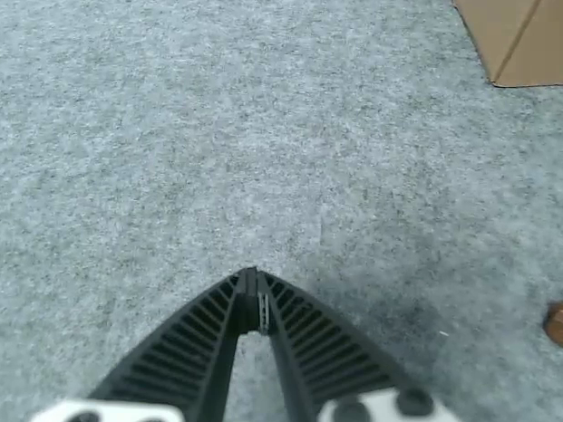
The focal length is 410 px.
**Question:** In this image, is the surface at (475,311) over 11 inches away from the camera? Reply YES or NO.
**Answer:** NO

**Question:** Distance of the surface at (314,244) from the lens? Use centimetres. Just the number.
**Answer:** 20.0

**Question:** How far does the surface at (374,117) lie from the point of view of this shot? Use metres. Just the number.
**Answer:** 0.243

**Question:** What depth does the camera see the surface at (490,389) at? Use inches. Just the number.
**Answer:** 6.5

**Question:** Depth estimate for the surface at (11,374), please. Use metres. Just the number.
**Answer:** 0.173

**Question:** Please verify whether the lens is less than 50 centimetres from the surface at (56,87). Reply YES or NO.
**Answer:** YES

